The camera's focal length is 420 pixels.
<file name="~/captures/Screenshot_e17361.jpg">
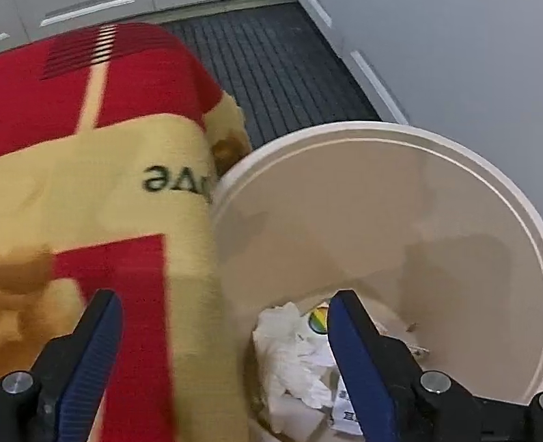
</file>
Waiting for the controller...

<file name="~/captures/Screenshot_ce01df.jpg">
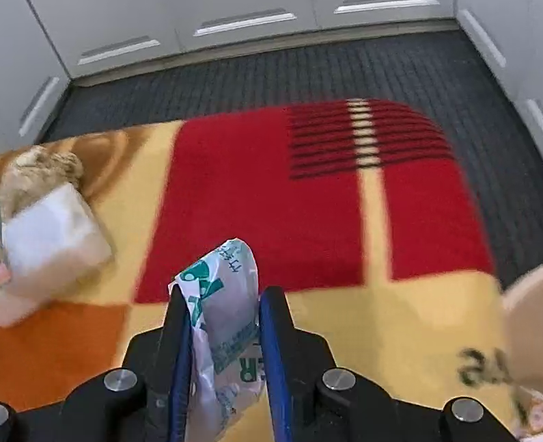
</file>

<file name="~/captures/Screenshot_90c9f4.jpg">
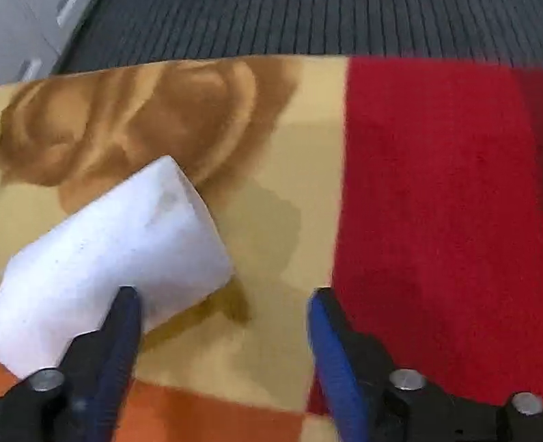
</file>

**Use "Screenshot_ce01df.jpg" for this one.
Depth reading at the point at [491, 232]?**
Depth: 77.1 cm.

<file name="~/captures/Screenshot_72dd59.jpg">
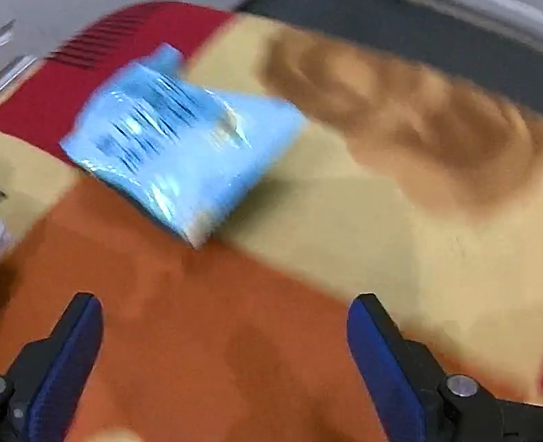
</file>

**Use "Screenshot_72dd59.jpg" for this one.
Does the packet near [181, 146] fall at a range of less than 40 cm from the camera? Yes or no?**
yes

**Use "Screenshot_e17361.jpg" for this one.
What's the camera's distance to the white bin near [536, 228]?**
The camera is 26.8 cm from the white bin near [536, 228].

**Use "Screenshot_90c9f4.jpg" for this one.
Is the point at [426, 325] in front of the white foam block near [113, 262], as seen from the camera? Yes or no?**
no

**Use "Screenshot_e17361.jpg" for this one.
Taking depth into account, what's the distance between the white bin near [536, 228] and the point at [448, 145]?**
It's about 9.8 cm.

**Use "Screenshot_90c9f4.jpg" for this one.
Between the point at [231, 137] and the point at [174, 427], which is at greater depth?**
The point at [231, 137] is deeper.

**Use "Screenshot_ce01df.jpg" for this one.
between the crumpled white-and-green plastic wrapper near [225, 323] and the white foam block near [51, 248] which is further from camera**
The white foam block, I'd say.

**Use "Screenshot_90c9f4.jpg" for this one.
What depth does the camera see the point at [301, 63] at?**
Somewhere near 19.8 cm.

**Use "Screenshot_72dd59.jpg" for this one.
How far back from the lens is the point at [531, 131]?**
That's 21.2 cm.

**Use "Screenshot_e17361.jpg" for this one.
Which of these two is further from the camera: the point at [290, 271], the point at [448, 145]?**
That's the point at [290, 271].

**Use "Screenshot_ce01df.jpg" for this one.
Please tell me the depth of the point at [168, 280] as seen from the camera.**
Somewhere near 22.8 cm.

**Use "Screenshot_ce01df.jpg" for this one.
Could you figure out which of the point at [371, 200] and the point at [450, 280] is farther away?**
The point at [371, 200] sits farther back.

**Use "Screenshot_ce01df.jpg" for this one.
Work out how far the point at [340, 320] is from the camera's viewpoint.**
I'd say 19.6 cm.

